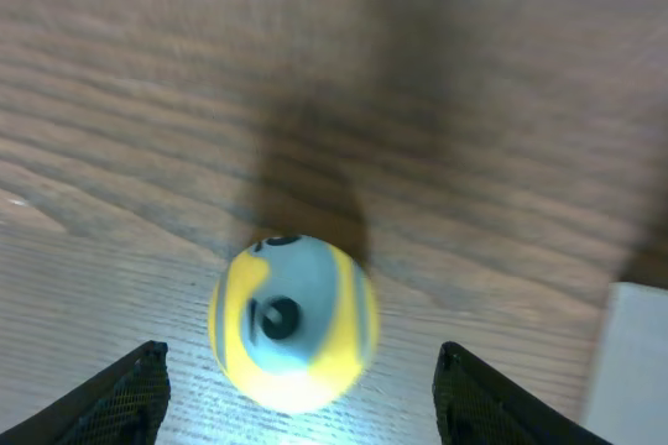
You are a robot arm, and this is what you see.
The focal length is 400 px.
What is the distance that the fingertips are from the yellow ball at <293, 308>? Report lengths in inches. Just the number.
0.9
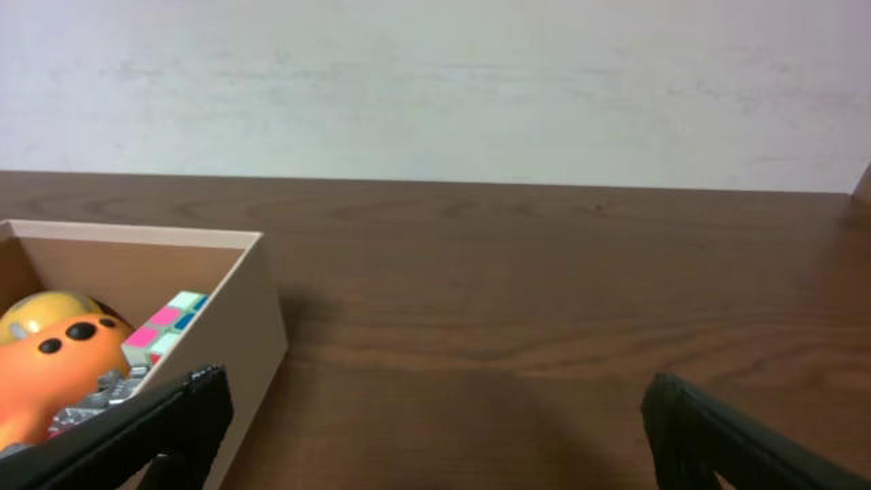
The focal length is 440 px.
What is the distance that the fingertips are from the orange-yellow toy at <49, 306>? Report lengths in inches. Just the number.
12.7
